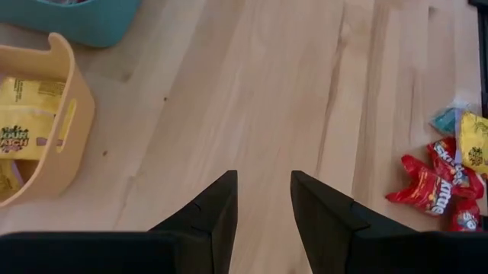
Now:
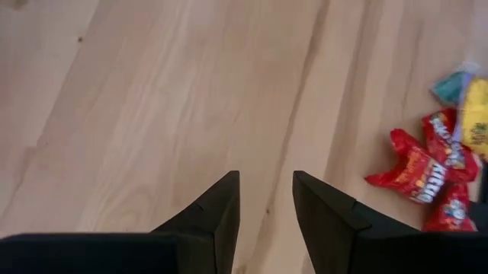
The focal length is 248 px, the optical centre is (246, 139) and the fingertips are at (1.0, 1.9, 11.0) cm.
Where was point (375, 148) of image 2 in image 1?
[391, 172]
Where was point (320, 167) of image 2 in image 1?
[347, 188]
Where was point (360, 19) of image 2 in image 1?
[365, 73]
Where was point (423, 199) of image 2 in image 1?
[437, 211]
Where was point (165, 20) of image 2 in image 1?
[223, 81]
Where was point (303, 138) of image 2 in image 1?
[331, 166]
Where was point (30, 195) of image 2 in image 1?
[131, 213]
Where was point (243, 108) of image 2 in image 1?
[283, 144]
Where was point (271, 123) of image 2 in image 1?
[304, 155]
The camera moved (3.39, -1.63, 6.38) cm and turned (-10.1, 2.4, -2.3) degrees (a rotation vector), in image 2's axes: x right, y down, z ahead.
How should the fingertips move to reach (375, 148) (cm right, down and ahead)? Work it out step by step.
Same point in image 1: (391, 172)
Lens distortion: small
Corrected for the turn = (391, 172) rotated by (10.1, -2.4, 2.3) degrees = (376, 133)
Parallax in y = 133 − 148 = -15 px
Pixels from centre = 133 − 139 = -6 px
Depth = (focal length × move down − pixels from centre × move ahead) / parallax = (248 × (-1.63) − (-6) × 6.38) / (-15) = (-404.24 − (-38.28)) / (-15) = -365.96 / (-15) = 24.4 cm
Right of the camera ≈ 12.9 cm
Down from the camera ≈ 0.9 cm
From the fingertips = (right, down, depth) − fingertips = (12.9, 0.9, 24.4) − (1.0, 1.9, 11.0) = (11.9, -1.0, 13.4) cm
If I closed now, would that point be between the fingertips? no
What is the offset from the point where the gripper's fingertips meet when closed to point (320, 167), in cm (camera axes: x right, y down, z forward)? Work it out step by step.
Same point in image 1: (347, 188)
Lens distortion: small
Corrected for the turn = (347, 188) rotated by (10.1, -2.4, 2.3) degrees = (332, 147)
Parallax in y = 147 − 167 = -20 px
Pixels from centre = 147 − 139 = 8 px
Depth = (focal length × move down − pixels from centre × move ahead) / parallax = (248 × (-1.63) − 8 × 6.38) / (-20) = (-404.24 − 51.04) / (-20) = -455.28 / (-20) = 22.8 cm
Right of the camera = (x − centre x) × depth / focal length = (320 − 246) × 22.8 / 248 = 6.8 cm
Down from the camera = (y − centre y) × depth / focal length = (167 − 139) × 22.8 / 248 = 2.6 cm
From the fingertips = (right, down, depth) − fingertips = (6.8, 2.6, 22.8) − (1.0, 1.9, 11.0) = (5.8, 0.7, 11.8) cm
If I closed now, would that point be between the fingertips? no
